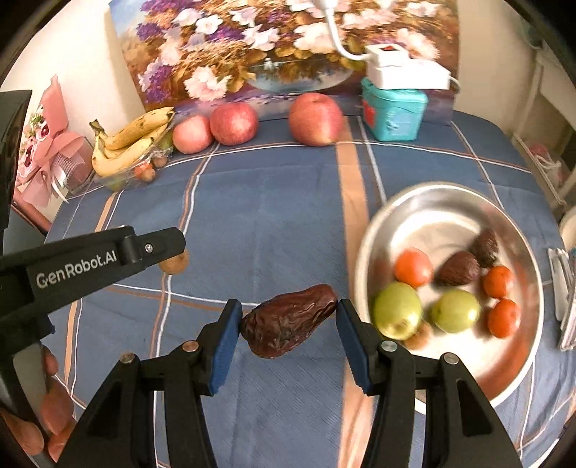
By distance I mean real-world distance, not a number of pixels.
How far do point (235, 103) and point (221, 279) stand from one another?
0.269m

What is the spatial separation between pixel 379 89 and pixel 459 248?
8.53 inches

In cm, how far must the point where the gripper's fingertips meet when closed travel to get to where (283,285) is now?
7.7

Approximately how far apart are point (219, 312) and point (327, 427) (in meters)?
0.149

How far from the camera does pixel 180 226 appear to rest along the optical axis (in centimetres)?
26.1

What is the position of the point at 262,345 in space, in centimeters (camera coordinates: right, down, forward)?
(-1.2, 4.8, 9.9)

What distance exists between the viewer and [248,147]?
30.9 centimetres

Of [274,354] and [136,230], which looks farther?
[136,230]

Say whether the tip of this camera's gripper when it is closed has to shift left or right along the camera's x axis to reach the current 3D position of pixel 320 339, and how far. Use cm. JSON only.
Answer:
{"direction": "right", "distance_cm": 2.7}

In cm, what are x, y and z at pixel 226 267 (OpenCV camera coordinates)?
(-6.3, 2.1, 22.3)

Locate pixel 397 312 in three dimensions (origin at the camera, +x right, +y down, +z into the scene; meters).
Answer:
(0.079, 0.047, 0.140)

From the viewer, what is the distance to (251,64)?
0.850 ft

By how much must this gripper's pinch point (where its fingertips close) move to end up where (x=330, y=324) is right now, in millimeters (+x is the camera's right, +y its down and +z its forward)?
(37, 31, 53)

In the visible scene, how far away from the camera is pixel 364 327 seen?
85 mm

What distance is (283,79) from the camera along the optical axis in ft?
0.922

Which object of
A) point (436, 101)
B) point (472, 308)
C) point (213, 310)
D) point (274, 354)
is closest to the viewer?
point (274, 354)

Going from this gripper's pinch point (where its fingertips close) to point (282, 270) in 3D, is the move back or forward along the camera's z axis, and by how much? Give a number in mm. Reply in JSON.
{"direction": "forward", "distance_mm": 83}

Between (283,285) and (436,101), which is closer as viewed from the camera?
(283,285)

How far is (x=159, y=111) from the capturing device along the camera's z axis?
0.861 feet

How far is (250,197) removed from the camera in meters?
0.257

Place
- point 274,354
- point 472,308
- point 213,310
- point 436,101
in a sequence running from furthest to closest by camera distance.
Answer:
point 436,101
point 213,310
point 472,308
point 274,354

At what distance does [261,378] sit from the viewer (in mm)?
169

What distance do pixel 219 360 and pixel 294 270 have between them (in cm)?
14.4

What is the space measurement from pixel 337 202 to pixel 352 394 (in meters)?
0.191

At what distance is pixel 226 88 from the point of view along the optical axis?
0.969ft

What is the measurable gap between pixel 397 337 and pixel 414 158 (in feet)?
0.783

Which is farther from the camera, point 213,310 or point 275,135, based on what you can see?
point 275,135
